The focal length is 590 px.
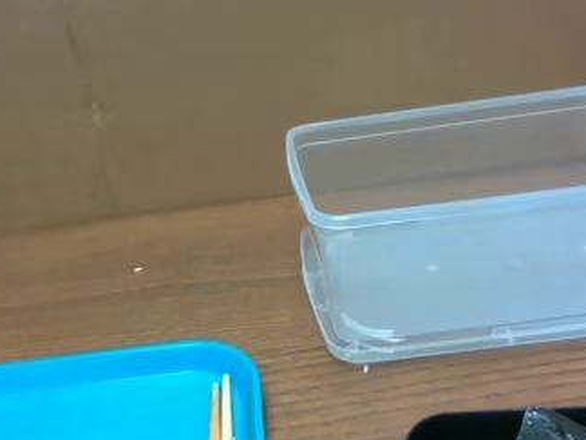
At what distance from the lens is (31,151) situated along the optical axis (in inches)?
23.26

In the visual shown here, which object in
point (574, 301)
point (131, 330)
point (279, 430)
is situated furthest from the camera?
point (131, 330)

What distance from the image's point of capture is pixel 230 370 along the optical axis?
38.1 cm

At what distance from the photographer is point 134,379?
387 millimetres

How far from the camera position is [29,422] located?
0.356 meters

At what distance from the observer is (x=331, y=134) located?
1.592 feet

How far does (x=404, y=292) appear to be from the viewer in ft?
1.216

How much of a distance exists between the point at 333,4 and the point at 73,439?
0.430 metres

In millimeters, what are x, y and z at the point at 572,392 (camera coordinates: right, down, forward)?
(156, 97, 347)

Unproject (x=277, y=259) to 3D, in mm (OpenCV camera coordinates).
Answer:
(-15, 35, 517)

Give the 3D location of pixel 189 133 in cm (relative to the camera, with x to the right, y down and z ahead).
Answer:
(-10.8, -8.9, 59.8)

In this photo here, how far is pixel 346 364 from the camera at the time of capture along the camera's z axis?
0.385 metres

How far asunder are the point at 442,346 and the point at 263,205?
0.283 meters

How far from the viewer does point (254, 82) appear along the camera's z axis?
22.83 inches

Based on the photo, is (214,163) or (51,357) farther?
(214,163)

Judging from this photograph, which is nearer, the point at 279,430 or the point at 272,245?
the point at 279,430

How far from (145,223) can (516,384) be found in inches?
15.52

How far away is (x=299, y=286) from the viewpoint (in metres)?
0.475

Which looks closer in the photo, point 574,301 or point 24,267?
point 574,301

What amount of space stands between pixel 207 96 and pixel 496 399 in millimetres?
383

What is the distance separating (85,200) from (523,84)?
46.7 centimetres

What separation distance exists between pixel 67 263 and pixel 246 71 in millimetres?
255

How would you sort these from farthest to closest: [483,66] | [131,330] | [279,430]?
[483,66] > [131,330] > [279,430]
